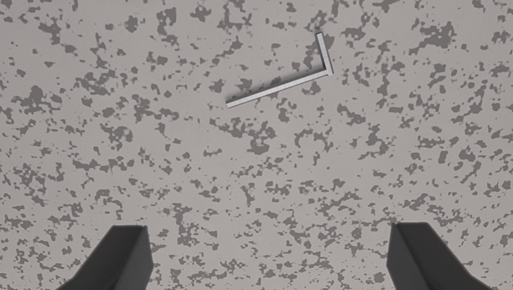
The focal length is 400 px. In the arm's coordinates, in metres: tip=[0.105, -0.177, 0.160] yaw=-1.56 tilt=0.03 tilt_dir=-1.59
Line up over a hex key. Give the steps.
Hex key: at (292, 81)
Spot straight below the gripper: (259, 113)
Error right in the image ≈ 0.014 m
Error up in the image ≈ 0.016 m
Image right, in the arm's axes = (cos(yaw), sin(yaw)) = (cos(-1.56), sin(-1.56)) = (0.011, -1.000)
Image up, in the arm's axes = (-sin(yaw), cos(yaw)) = (1.000, 0.011)
Move = error right × image right + error up × image up = 0.014 × (0.011, -1.000) + 0.016 × (1.000, 0.011) = (0.016, -0.014) m
New position = tip + move = (0.105, -0.177) + (0.016, -0.014) = (0.121, -0.191) m
Length of the move = √(0.016² + (-0.014)²) = 0.021 m
Already lined up (within 0.02 m)? 0.021 ≥ 0.02, so no
